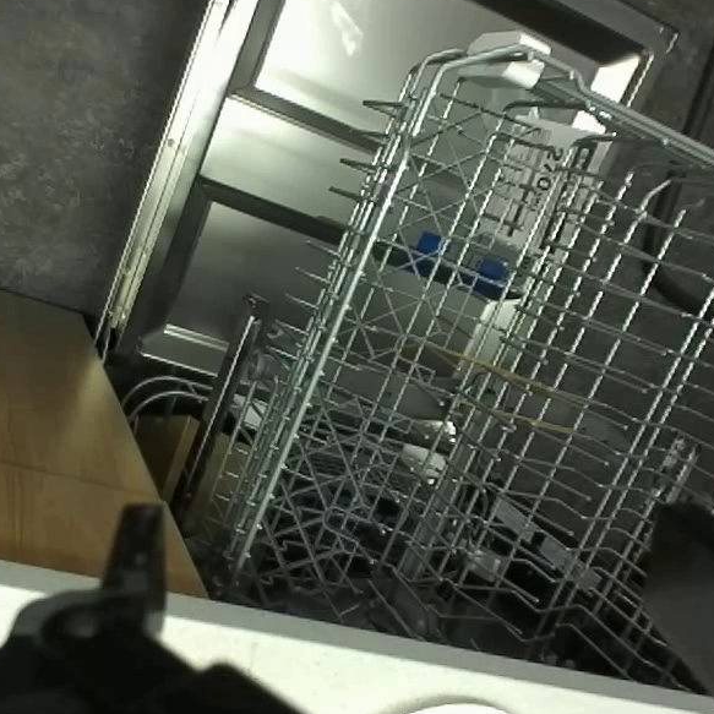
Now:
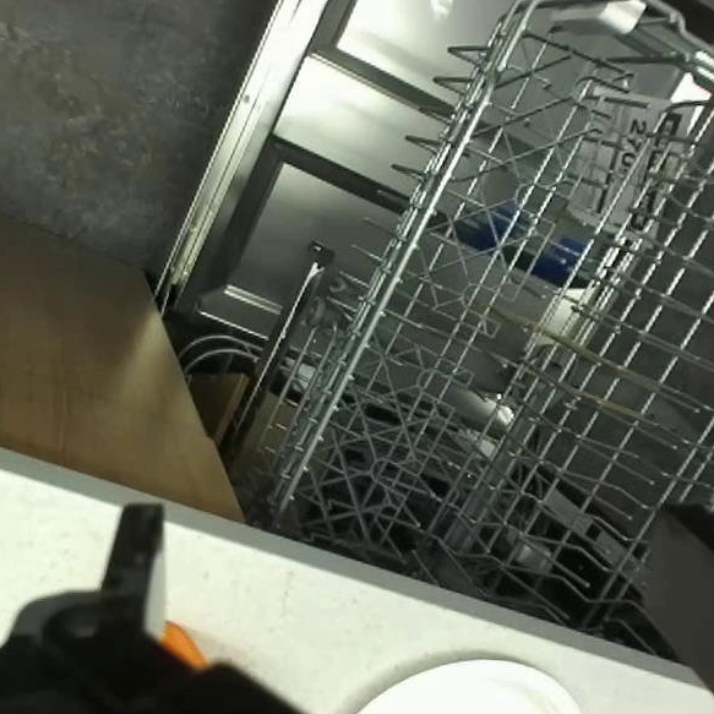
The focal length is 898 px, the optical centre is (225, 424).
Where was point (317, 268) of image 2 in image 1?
[254, 320]
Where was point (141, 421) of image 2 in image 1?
[94, 493]
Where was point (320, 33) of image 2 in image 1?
[237, 75]
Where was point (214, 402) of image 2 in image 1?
[163, 448]
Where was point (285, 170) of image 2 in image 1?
[215, 209]
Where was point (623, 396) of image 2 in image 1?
[556, 415]
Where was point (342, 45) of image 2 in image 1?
[260, 85]
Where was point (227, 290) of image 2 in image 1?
[167, 330]
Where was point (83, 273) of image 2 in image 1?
[22, 329]
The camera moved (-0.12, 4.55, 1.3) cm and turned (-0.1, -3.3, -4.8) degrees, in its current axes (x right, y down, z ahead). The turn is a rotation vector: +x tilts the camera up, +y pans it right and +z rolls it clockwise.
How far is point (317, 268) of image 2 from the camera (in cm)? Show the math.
Same point in image 1: (254, 320)
Lens distortion: small
Corrected for the turn = (254, 320) rotated by (0.1, 3.3, 4.8) degrees = (315, 323)
Shift in y = 323 - 268 = 55 px
Pixels from centre = 323 - 424 = -101 px
Depth = (focal length × move down - pixels from centre × move ahead) / shift = (898 × 4.55 - (-101) × 1.3) / 55 = (4085.9 - (-131.3)) / 55 = 4217.2 / 55 = 76.7 cm
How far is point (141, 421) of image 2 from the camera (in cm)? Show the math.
Same point in image 1: (94, 493)
Lens distortion: small
Corrected for the turn = (94, 493) rotated by (0.1, 3.3, 4.8) degrees = (141, 482)
Shift in y = 482 - 421 = 61 px
Pixels from centre = 482 - 424 = 58 px
Depth = (focal length × move down - pixels from centre × move ahead) / shift = (898 × 4.55 - 58 × 1.3) / 61 = (4085.9 - 75.4) / 61 = 4010.5 / 61 = 65.7 cm
